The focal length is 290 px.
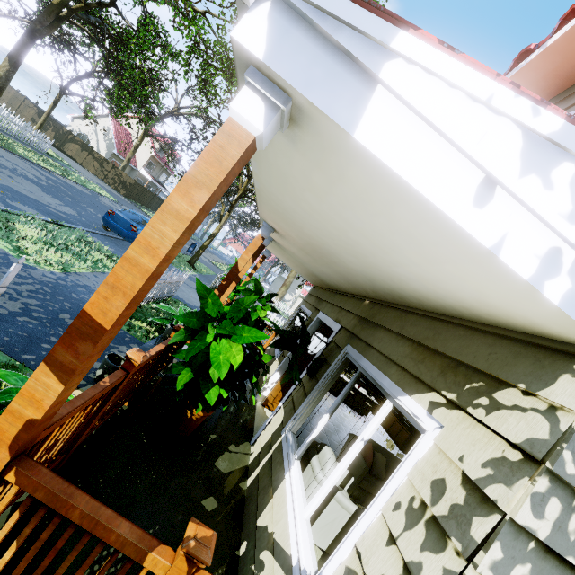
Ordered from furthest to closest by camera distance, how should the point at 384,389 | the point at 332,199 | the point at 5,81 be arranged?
the point at 5,81 → the point at 384,389 → the point at 332,199

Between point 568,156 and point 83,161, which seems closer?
point 568,156

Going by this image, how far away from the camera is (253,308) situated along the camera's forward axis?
5.81 m

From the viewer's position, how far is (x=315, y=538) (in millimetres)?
3266

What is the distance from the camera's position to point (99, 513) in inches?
48.4

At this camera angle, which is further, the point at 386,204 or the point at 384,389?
the point at 384,389

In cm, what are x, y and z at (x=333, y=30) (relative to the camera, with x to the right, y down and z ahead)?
(17, -92, 104)

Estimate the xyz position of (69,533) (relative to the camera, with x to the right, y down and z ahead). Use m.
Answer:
(-0.93, 1.04, 1.22)

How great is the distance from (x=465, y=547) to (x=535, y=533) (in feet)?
0.90

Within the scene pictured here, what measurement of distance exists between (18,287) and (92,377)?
8.33ft

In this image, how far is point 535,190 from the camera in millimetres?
1111

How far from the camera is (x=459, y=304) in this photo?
188 cm

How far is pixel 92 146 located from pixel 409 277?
40.0 m

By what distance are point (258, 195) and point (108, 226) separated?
1165cm

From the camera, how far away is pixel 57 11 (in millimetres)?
12844

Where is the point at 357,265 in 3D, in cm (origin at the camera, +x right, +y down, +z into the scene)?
(69, -22, 284)

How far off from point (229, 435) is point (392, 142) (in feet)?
14.0

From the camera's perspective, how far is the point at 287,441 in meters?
3.33

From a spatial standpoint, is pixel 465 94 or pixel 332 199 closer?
pixel 465 94

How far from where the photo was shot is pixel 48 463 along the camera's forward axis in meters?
1.98

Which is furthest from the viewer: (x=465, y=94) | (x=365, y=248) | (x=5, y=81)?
(x=5, y=81)

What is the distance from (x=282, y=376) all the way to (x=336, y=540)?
9.34 feet

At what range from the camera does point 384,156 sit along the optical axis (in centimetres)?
109
